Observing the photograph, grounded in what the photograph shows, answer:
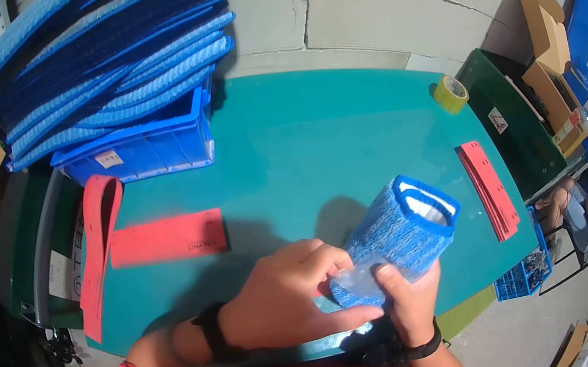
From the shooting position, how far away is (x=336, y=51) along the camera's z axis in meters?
0.512

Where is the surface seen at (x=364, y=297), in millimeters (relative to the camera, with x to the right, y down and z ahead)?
(75, 126, 228)

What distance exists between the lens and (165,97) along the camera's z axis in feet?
1.085

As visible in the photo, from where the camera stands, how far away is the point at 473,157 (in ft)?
1.325

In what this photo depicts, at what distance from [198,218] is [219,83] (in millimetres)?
333

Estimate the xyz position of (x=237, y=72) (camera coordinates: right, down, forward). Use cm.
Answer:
(-14.1, -26.7, 51.6)

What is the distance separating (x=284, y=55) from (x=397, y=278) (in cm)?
51.3

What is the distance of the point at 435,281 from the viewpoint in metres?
0.209

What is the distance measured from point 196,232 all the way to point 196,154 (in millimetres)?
136

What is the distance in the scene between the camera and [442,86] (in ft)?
1.575

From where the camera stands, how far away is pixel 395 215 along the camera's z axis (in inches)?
7.20

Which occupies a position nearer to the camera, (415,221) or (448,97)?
(415,221)

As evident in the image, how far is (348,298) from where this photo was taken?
0.239 meters

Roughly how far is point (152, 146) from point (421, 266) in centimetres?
40.3

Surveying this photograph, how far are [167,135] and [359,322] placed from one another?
0.343 metres

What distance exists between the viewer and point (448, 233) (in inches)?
6.69

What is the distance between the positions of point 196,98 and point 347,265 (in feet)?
0.990

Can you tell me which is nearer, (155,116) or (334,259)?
(334,259)

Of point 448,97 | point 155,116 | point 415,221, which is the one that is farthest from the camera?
point 448,97

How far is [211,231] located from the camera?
0.335 meters

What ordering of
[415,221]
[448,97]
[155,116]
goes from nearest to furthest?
[415,221]
[155,116]
[448,97]

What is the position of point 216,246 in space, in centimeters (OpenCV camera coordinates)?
(-11.4, 9.2, 32.4)
